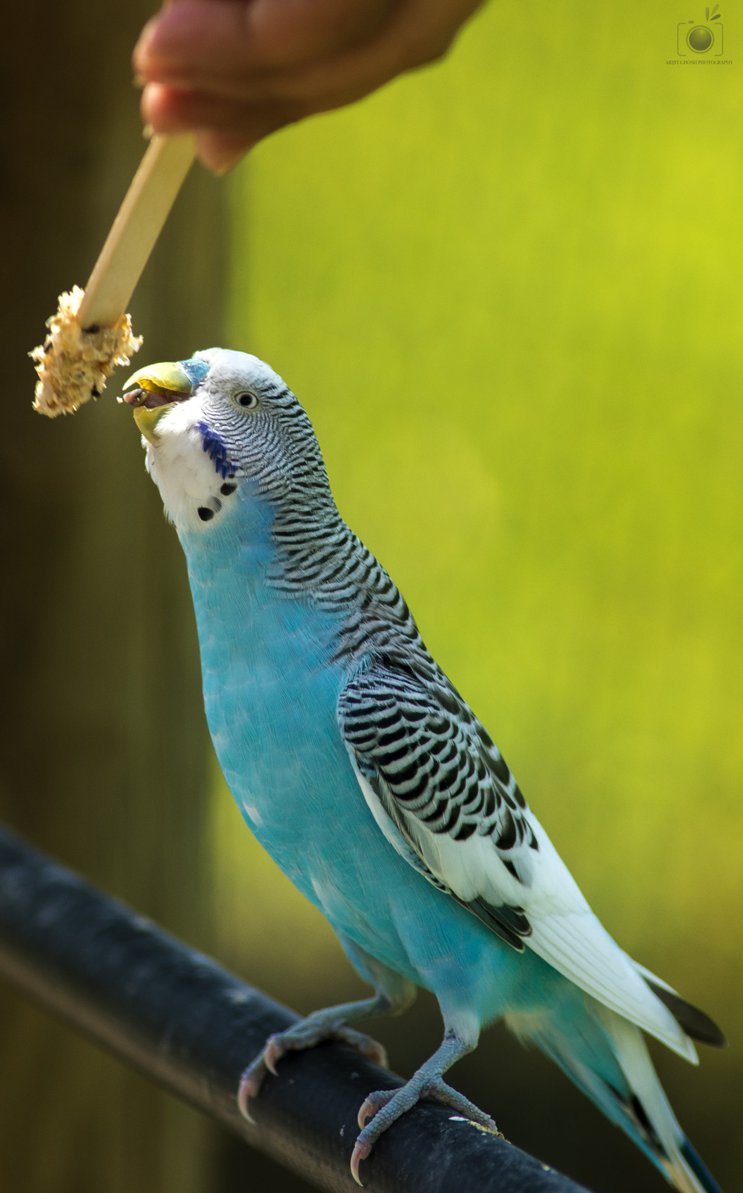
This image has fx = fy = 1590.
- The wooden stick width?
- Around 0.9 cm, I'd say.
- What's the distance to the wooden stick from the camera position?
- Maybe 31.3 cm.
